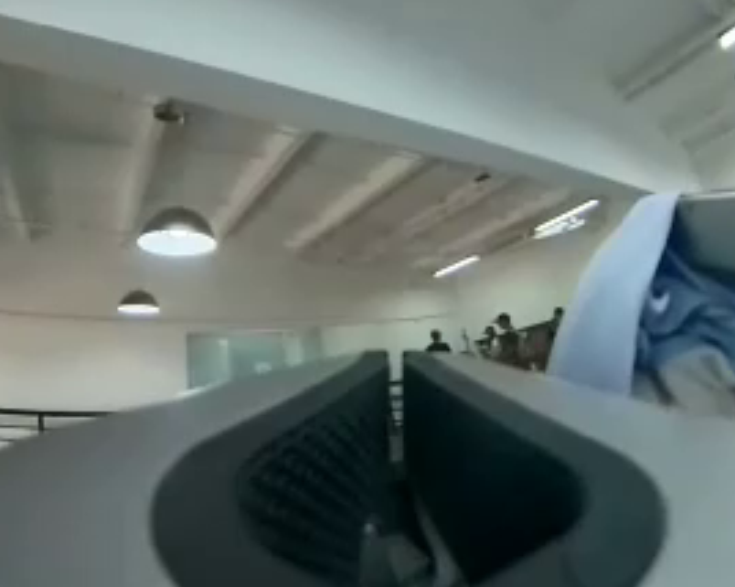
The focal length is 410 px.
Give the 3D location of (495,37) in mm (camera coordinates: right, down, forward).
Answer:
(877, -1709, 2346)

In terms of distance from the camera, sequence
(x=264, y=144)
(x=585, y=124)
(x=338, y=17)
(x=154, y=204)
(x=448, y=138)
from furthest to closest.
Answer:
(x=154, y=204) > (x=264, y=144) > (x=585, y=124) > (x=448, y=138) > (x=338, y=17)

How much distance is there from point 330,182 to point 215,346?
297.3 centimetres

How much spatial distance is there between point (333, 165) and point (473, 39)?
295.4 cm

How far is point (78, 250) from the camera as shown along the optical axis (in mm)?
5014

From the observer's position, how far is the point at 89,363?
5009 millimetres

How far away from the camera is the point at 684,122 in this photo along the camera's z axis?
4465mm

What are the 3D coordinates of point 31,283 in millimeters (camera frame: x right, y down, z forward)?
(-4205, 158, 4637)

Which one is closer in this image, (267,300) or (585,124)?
(585,124)

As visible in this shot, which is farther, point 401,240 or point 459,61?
point 401,240

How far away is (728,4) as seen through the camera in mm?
2604

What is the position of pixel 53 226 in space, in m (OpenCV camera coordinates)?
(-4.084, -0.603, 4.761)

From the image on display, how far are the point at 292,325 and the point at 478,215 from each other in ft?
10.986

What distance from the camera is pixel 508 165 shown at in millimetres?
2260

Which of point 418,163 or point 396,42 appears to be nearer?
point 396,42

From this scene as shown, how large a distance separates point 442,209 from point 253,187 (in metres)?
2.666

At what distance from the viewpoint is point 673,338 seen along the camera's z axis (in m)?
0.113

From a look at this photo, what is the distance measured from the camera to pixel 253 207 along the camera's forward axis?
5.539 meters

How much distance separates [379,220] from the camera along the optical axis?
20.189 ft

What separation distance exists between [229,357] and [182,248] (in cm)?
390.2

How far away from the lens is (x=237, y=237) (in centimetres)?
631.2

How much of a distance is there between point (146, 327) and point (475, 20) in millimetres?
5423

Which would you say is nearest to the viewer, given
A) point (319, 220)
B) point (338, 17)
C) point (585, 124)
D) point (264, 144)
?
point (338, 17)
